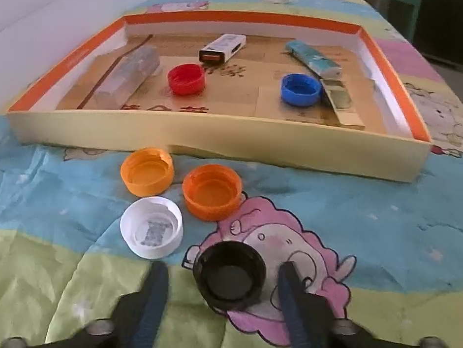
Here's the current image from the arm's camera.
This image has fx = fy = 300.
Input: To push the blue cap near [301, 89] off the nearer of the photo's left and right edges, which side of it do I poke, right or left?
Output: Left
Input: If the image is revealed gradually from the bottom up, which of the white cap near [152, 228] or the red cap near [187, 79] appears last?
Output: The red cap
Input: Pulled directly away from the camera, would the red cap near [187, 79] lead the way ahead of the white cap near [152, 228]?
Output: Yes
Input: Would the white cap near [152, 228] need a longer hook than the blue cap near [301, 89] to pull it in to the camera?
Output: No
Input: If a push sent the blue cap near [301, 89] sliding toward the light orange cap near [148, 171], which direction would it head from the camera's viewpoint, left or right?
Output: Left
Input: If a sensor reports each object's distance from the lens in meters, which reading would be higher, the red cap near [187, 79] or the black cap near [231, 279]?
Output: The red cap
